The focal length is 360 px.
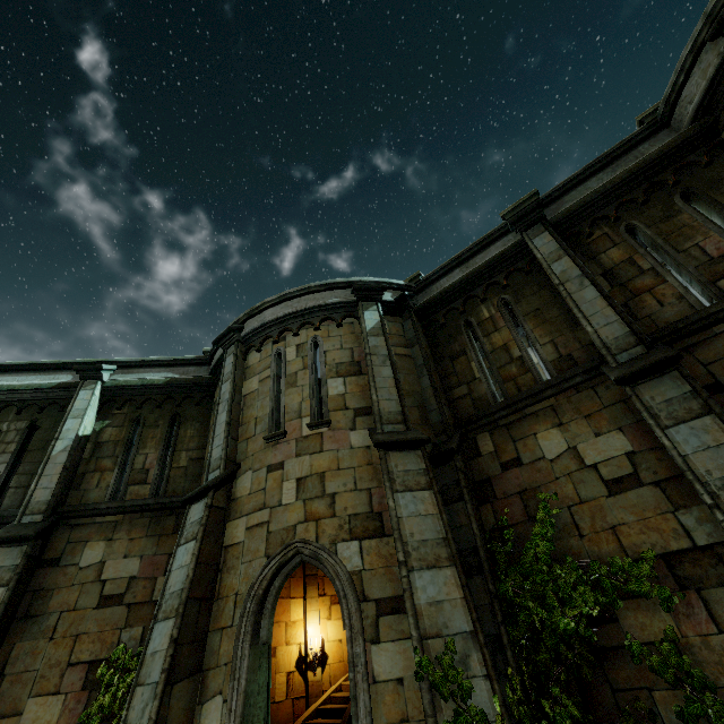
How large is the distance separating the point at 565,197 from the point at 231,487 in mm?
9945

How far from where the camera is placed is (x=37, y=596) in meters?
7.38

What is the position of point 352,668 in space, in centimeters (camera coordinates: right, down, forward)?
(-13, 413, 489)

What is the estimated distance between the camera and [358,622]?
5.17 metres

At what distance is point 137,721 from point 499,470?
6667 mm

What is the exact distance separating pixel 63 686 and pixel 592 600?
29.5ft

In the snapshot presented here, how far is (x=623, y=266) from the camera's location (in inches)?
276

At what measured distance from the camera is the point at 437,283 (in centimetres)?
998

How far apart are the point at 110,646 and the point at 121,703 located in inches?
42.0

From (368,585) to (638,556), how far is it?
12.5 feet

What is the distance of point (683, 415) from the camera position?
4910 millimetres

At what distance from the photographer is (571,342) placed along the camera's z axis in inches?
277

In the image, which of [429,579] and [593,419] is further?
[593,419]

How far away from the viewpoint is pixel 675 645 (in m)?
4.28

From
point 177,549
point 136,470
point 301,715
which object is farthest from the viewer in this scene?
point 301,715

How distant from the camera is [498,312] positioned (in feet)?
27.6

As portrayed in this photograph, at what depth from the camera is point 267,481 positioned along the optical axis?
23.5 feet

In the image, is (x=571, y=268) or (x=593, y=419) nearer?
(x=593, y=419)

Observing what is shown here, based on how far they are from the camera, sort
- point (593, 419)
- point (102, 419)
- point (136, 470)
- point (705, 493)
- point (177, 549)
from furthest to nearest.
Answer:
point (102, 419), point (136, 470), point (177, 549), point (593, 419), point (705, 493)

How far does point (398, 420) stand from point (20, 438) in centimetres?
1007

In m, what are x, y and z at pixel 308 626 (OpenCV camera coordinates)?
(-1.81, 8.90, 12.20)

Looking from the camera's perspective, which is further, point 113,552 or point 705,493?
point 113,552

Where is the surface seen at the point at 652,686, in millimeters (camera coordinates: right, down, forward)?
(3422, 3823, 4270)
